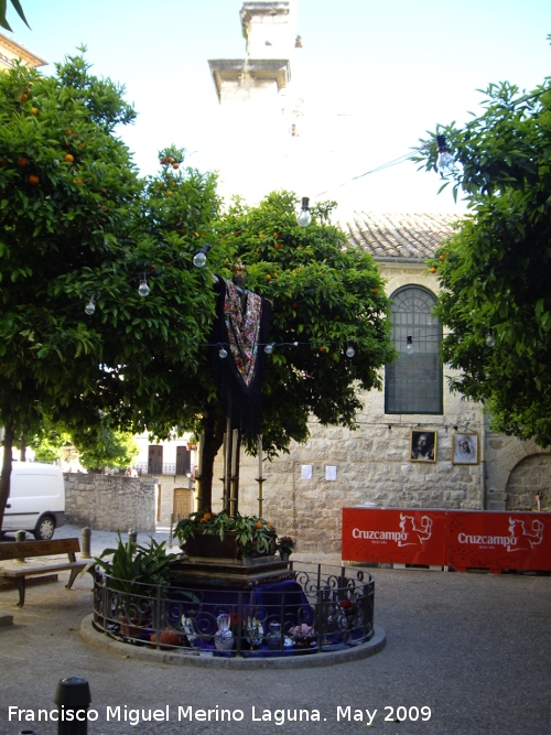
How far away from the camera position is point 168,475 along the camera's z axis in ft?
151

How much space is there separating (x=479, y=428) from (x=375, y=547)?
181 inches

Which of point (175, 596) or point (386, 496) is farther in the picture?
point (386, 496)

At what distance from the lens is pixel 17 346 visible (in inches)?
335

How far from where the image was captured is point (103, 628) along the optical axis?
30.3ft

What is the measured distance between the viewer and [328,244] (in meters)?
13.5

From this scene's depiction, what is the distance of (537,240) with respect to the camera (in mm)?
8422

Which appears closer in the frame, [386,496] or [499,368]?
[499,368]

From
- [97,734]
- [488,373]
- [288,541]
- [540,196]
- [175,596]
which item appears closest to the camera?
[97,734]

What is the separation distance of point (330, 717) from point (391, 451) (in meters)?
14.4

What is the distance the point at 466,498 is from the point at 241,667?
1343 centimetres

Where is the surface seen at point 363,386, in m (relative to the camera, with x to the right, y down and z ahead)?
(1.47, 0.32, 13.77)

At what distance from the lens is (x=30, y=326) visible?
8500 millimetres

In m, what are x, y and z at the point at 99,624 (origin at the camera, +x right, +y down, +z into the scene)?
(-2.04, 2.98, 9.49)

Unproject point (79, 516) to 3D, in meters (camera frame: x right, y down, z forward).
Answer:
(-6.66, 5.07, 27.88)

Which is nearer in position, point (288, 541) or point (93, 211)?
point (93, 211)

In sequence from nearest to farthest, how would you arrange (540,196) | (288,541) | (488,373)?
(540,196)
(288,541)
(488,373)

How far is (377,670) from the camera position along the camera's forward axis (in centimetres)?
841

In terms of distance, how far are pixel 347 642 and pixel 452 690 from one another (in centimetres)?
173

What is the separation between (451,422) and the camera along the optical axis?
20812mm

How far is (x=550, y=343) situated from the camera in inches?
338

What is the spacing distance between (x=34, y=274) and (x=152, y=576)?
146 inches

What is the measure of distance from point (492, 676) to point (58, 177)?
22.2 feet
